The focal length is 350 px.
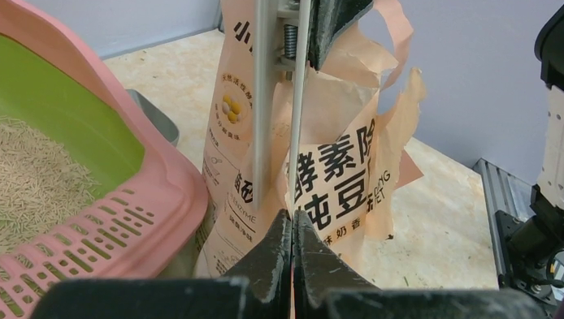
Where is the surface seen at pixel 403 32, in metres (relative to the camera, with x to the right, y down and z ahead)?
(0.071, -0.074, 0.205)

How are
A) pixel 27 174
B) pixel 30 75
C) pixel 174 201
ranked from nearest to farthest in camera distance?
pixel 174 201 < pixel 27 174 < pixel 30 75

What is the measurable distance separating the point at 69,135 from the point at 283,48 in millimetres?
353

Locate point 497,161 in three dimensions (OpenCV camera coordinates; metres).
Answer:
(0.520, 0.006, 0.824)

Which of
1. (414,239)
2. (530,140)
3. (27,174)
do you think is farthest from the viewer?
(530,140)

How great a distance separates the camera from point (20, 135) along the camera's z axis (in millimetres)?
395

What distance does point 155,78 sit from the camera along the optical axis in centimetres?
59.9

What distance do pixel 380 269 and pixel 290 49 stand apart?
1.200ft

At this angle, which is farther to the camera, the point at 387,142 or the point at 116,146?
the point at 116,146

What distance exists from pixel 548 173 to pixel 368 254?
27.0 centimetres

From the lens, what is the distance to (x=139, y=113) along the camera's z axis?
32.6cm

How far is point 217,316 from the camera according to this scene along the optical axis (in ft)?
0.10

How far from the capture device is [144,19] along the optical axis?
0.67 m

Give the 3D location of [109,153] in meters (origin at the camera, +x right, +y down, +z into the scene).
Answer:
(-0.187, -0.006, 0.386)

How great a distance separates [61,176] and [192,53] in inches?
16.60

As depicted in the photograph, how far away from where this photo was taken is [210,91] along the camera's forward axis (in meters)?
0.63

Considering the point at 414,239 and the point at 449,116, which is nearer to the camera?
the point at 414,239

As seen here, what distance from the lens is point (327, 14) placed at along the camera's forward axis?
5.72 inches

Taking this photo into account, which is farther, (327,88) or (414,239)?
(414,239)

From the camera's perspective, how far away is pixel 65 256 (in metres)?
0.22

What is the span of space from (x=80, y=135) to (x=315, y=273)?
399 mm

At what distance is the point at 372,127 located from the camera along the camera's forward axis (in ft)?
0.65

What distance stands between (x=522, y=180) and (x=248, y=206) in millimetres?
880
